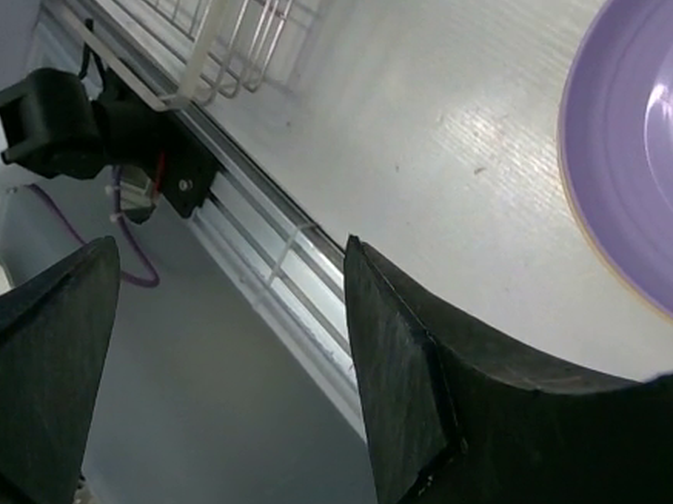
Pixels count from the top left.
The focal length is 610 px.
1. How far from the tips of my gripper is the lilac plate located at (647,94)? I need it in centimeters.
24.6
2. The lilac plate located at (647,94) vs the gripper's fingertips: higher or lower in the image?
higher
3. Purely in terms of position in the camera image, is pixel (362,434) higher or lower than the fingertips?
lower
